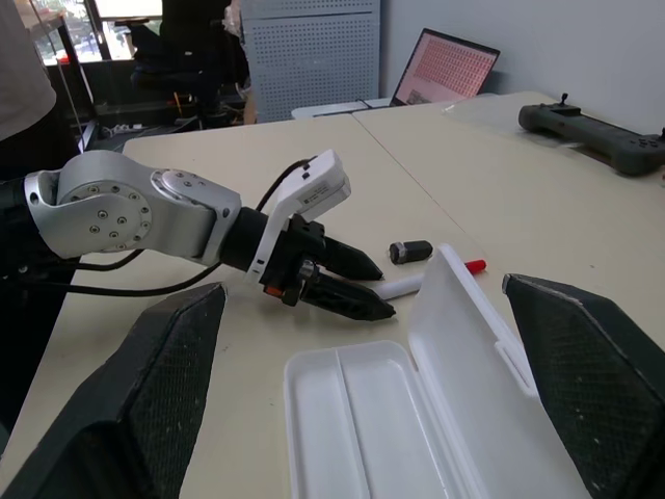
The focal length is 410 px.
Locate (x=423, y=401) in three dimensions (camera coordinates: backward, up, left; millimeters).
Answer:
(-268, -100, -63)

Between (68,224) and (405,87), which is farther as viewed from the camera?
(405,87)

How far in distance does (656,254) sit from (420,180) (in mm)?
263

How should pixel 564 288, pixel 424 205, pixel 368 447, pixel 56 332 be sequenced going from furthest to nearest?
pixel 424 205, pixel 56 332, pixel 368 447, pixel 564 288

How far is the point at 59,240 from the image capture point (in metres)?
0.25

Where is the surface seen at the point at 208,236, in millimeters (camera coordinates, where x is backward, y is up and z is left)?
(-292, 10, 85)

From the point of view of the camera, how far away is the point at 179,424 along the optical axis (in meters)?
0.07

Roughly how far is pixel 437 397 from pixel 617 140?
49.6 cm

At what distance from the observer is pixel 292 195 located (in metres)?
0.27

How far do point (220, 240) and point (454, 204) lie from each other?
0.982 ft

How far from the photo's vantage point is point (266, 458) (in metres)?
0.24

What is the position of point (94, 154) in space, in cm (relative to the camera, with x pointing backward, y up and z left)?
(-26.3, 6.2, 15.2)

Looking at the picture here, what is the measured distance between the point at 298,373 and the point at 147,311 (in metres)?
0.23

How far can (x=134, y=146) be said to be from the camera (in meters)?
0.70

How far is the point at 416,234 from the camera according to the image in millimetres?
434

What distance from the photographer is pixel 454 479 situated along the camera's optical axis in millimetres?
228

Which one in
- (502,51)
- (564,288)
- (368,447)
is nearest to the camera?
(564,288)

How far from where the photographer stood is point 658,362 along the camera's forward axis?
0.204 feet

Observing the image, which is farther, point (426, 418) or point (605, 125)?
point (605, 125)

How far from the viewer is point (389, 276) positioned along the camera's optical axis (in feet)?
1.24

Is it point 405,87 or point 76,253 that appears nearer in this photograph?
point 76,253

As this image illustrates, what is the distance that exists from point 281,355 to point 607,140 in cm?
53.7
